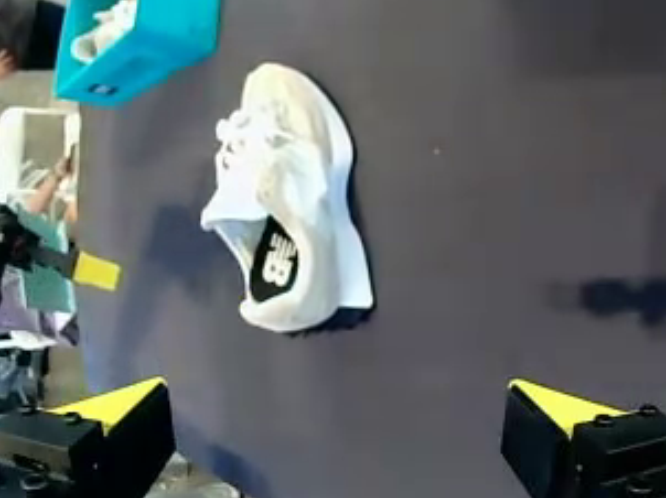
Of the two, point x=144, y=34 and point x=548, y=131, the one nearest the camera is point x=548, y=131.
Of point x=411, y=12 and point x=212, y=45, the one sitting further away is point x=212, y=45.
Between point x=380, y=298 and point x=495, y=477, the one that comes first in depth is point x=495, y=477.
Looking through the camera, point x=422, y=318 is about 421 millimeters away.
